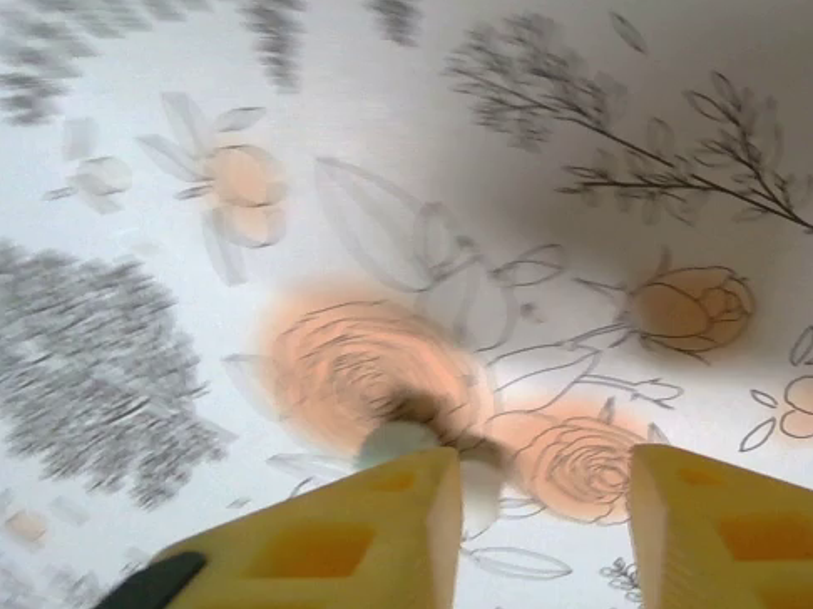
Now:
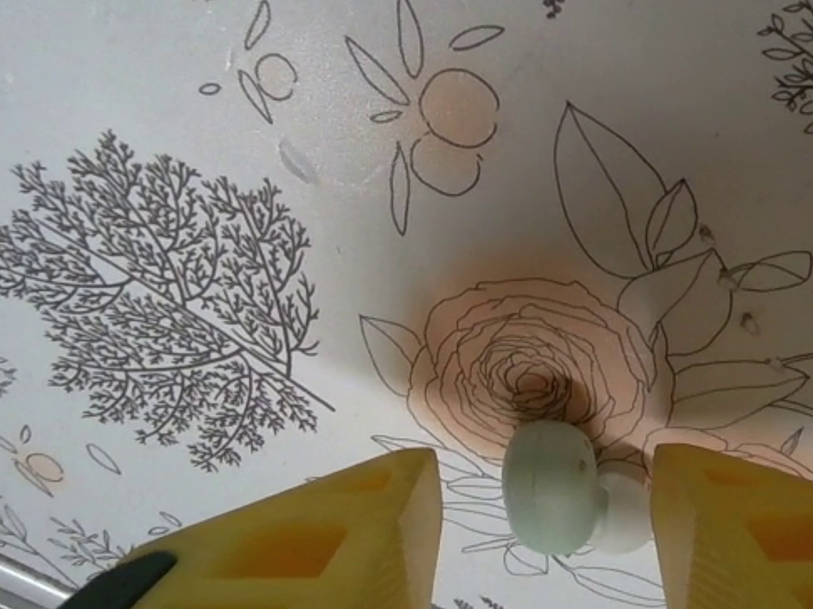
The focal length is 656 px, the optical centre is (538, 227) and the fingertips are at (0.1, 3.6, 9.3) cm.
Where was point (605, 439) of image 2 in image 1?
[453, 431]
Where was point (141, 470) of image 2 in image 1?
[101, 516]
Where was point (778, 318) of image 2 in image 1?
[554, 305]
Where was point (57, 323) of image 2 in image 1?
[1, 402]
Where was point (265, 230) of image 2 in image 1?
[135, 297]
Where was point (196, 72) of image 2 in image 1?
[39, 184]
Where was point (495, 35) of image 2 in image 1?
[250, 115]
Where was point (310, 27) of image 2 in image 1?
[111, 135]
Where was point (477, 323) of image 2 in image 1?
[317, 348]
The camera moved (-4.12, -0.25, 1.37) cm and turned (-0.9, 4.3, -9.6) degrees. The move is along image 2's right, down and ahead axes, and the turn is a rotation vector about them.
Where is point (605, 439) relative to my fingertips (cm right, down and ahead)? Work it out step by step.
In image 1: (453, 431)
Lens distortion: small
With the camera's turn undone = (453, 431) rotated by (0.9, -4.3, 9.6) degrees = (371, 401)
Shift in x = 371 − 605 = -234 px
Pixels from centre = 371 − 538 = -167 px
Depth = (focal length × move right − pixels from centre × move ahead) / shift = (656 × (-4.12) − (-167) × 1.37) / (-234) = (-2702.72 − (-228.79)) / (-234) = -2473.93 / (-234) = 10.6 cm
Right of the camera = (x − centre x) × depth / focal length = (605 − 538) × 10.6 / 656 = 1.1 cm
Down from the camera = (y − centre y) × depth / focal length = (439 − 227) × 10.6 / 656 = 3.4 cm
Offset = (right, down, depth) − fingertips = (1.1, 3.4, 10.6) − (0.1, 3.6, 9.3) = (1.0, -0.2, 1.3) cm
Between the fingers? maybe
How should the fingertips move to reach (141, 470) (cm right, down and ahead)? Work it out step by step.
In image 1: (101, 516)
Lens distortion: small
With the camera's turn undone = (101, 516) rotated by (0.9, -4.3, 9.6) degrees = (-15, 435)
Shift in x = -15 − 141 = -156 px
Pixels from centre = -15 − 538 = -553 px
Depth = (focal length × move right − pixels from centre × move ahead) / shift = (656 × (-4.12) − (-553) × 1.37) / (-156) = (-2702.72 − (-757.61)) / (-156) = -1945.11 / (-156) = 12.5 cm
Right of the camera = (x − centre x) × depth / focal length = (141 − 538) × 12.5 / 656 = -7.6 cm
Down from the camera = (y − centre y) × depth / focal length = (470 − 227) × 12.5 / 656 = 4.6 cm
Offset = (right, down, depth) − fingertips = (-7.6, 4.6, 12.5) − (0.1, 3.6, 9.3) = (-7.7, 1.0, 3.2) cm
Between the fingers? no
